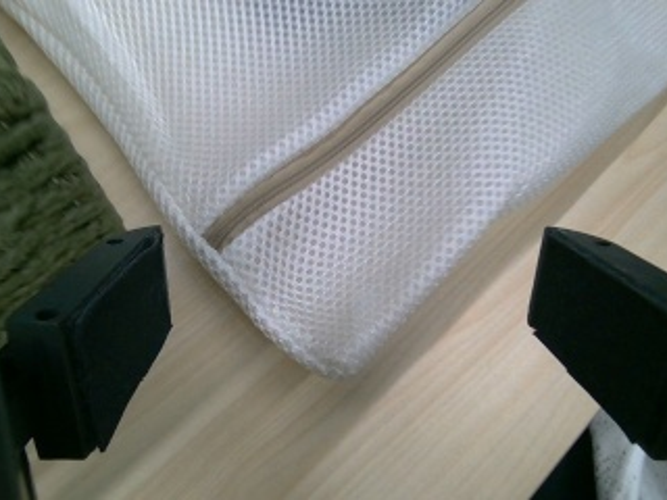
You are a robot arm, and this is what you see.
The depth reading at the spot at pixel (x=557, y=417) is 19.5 cm.
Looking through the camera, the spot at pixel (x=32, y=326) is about 6.4 cm away.
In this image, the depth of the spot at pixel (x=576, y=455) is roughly 19.5 cm.
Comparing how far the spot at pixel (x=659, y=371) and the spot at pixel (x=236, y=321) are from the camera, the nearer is the spot at pixel (x=659, y=371).
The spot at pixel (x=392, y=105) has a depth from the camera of 19.8 cm.
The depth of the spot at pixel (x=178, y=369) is 17.8 cm.
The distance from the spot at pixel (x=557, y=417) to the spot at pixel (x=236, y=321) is 14.2 cm.
